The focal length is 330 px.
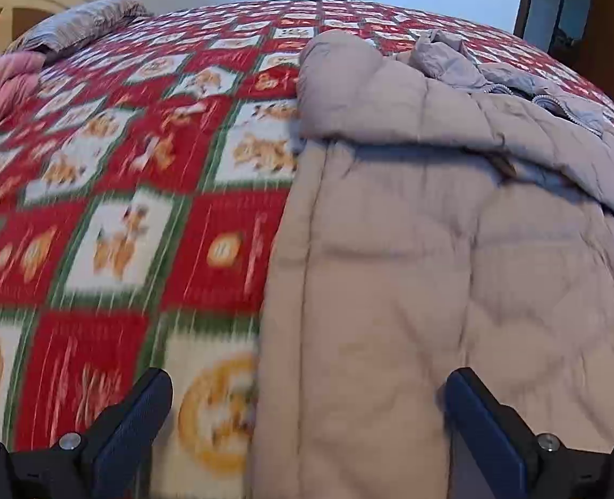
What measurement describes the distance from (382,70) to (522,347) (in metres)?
0.214

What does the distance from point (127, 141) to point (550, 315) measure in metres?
0.332

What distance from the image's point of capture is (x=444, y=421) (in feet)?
0.345

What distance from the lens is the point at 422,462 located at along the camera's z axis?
0.095 m

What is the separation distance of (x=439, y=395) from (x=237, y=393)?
80 mm

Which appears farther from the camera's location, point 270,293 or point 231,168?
point 231,168

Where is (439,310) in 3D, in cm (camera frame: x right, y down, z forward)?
(5.7, 2.6, 13.4)

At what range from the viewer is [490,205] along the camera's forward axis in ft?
0.567

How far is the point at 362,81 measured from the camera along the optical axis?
21.5cm

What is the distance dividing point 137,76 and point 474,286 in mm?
487

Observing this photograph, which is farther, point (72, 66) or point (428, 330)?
point (72, 66)

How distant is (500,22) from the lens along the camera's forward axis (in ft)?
5.146

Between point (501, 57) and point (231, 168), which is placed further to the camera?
point (501, 57)

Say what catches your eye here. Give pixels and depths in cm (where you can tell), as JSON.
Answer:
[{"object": "zipped collar", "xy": [497, 72]}, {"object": "striped pillow", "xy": [84, 21]}, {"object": "large beige puffer coat", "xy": [465, 254], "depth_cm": 15.4}]

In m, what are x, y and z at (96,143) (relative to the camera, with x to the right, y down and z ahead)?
(-0.199, -0.105, 0.258)

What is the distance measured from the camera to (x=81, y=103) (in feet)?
1.143

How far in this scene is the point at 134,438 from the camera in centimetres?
7.4

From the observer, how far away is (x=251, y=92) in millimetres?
313
